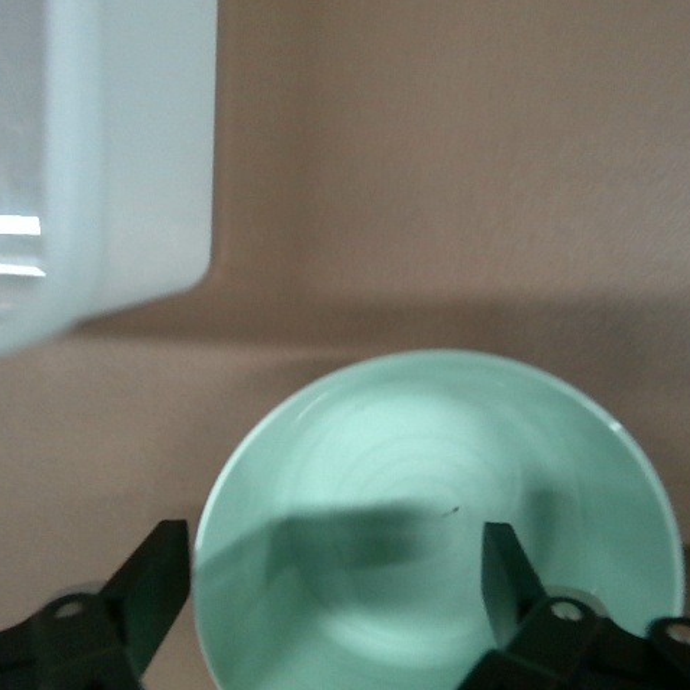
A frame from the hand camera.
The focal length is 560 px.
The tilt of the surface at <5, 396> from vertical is 90°.
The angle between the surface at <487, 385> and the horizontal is 40°.
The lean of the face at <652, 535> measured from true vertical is 22°.
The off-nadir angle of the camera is 5°.
